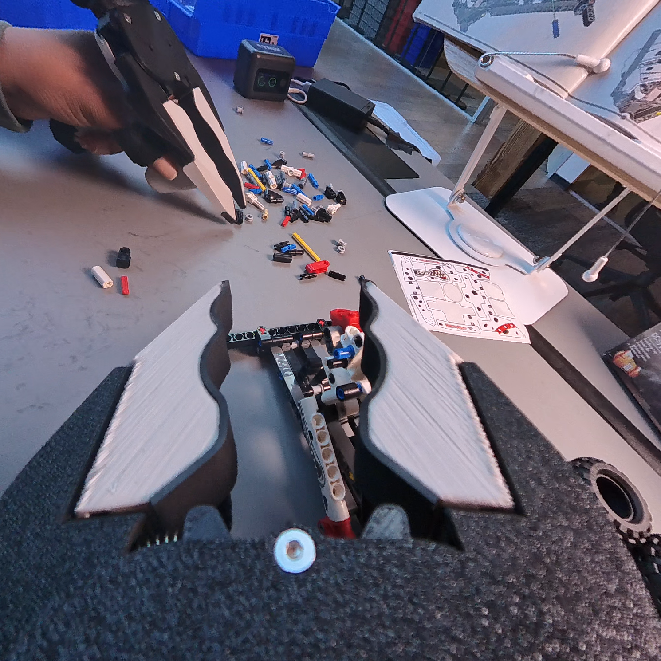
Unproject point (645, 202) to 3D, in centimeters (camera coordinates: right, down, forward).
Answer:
(153.0, -63.3, 190.0)

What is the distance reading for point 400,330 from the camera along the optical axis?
0.108 m

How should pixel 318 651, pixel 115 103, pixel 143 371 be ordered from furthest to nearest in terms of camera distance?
pixel 115 103, pixel 143 371, pixel 318 651

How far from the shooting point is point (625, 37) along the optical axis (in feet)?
1.011

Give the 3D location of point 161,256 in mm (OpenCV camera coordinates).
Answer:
(-134, -58, 268)

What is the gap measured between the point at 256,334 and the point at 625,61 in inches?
14.46

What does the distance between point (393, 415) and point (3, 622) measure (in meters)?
0.070

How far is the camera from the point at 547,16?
32.6 cm

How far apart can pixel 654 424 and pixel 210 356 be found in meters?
0.441

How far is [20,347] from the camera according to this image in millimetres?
189

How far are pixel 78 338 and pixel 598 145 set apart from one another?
0.421 meters

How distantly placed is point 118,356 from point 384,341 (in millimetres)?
181

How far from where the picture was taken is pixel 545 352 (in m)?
0.385

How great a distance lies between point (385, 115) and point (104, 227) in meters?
1.478

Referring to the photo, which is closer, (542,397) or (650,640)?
(650,640)

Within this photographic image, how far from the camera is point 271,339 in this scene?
0.241 metres

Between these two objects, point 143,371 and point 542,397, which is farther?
point 542,397

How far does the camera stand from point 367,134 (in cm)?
58.2

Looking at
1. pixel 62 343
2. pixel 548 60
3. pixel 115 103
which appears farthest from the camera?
pixel 548 60

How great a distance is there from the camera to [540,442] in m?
0.078

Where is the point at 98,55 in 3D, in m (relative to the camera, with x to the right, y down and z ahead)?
(-0.163, -0.193, 0.231)

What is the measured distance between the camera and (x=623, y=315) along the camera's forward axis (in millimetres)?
2151

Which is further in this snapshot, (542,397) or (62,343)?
(542,397)
